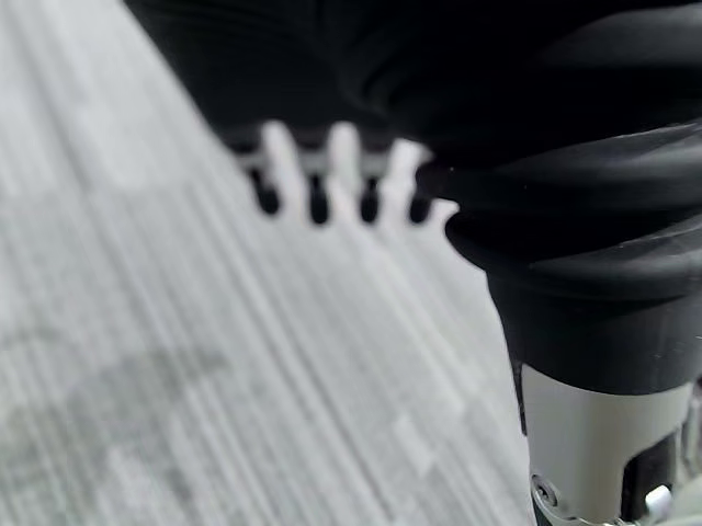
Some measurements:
closer to camera (the point at <554, 61> vs the point at <140, 339>) - The point at <554, 61>.
closer to camera (the point at <165, 370> vs the point at <463, 170>) - The point at <463, 170>.
closer to camera (the point at <216, 460> vs the point at <338, 47>) - The point at <338, 47>.
